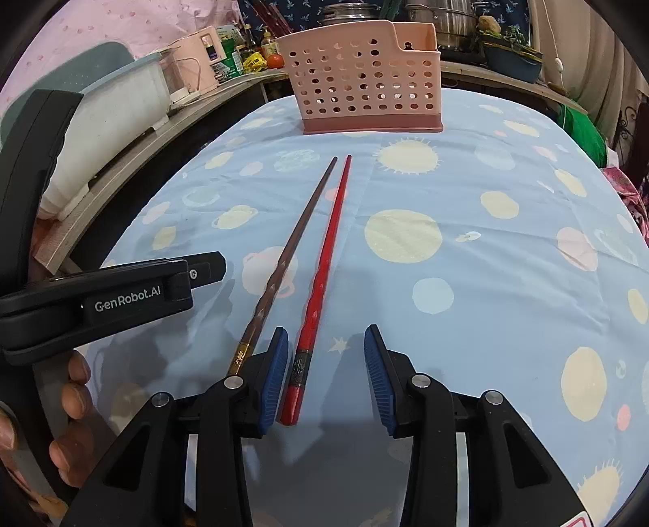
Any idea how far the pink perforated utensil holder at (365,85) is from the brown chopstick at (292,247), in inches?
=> 9 inches or so.
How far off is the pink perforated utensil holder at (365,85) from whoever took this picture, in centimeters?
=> Maybe 23 centimeters.
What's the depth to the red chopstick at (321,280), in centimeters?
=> 15 centimeters from the camera.
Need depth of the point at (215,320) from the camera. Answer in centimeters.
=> 15 centimeters or so.
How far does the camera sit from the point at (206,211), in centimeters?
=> 23 centimeters or so.
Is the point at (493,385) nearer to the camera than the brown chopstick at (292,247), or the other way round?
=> The point at (493,385) is nearer the lens.
